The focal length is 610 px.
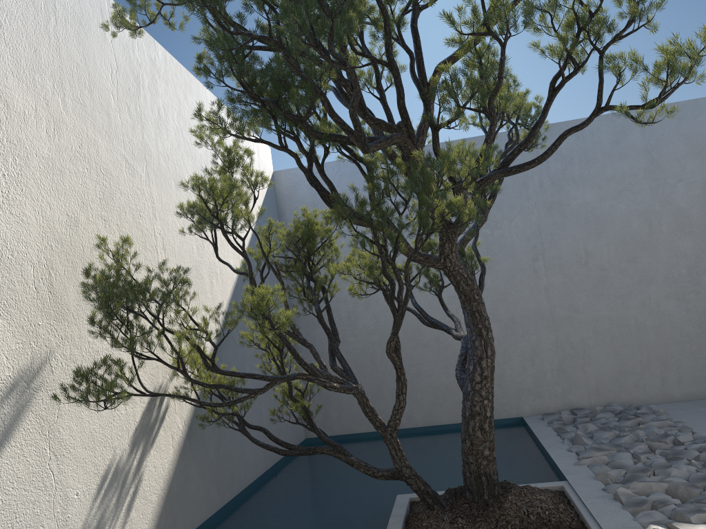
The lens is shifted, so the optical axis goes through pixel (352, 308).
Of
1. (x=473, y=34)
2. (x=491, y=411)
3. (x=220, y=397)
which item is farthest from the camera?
(x=220, y=397)

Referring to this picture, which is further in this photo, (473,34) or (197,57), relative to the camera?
(197,57)

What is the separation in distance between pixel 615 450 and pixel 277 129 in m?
3.09

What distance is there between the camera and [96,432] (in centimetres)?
270

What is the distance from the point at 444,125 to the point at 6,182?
176cm

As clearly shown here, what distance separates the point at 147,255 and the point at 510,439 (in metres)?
3.30

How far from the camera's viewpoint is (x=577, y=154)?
5.80 meters

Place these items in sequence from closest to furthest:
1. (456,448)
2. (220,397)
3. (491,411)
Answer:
(491,411) < (220,397) < (456,448)

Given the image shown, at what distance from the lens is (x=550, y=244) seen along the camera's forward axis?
19.1 feet

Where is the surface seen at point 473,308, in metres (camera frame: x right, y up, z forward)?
(0.61, 0.00, 3.10)

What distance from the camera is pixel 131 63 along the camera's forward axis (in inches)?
137

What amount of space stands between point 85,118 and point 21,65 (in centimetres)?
44

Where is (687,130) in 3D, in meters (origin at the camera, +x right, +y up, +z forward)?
(3.09, 1.65, 5.65)

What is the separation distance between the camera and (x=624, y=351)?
570cm

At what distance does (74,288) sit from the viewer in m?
2.68

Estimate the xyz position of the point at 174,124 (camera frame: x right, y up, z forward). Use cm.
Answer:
(-116, 120, 398)

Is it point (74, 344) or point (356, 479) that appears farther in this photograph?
point (356, 479)

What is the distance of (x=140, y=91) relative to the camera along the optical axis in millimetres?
3555

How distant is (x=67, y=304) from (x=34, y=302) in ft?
0.69

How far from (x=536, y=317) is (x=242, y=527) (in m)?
3.50

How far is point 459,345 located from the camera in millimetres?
5946

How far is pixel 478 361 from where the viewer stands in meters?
3.00

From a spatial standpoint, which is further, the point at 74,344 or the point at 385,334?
the point at 385,334
